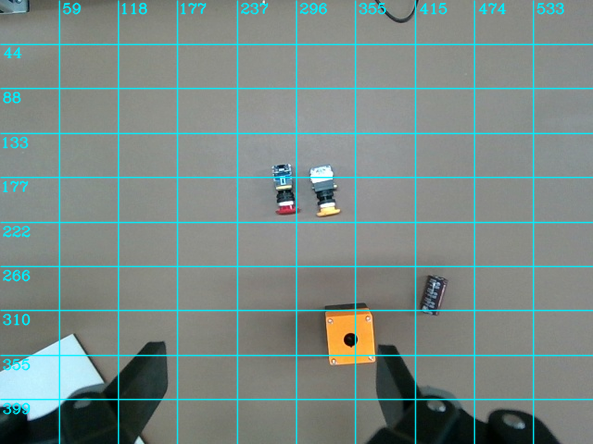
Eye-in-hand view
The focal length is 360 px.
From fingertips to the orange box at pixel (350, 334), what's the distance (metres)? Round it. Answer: 0.44 m
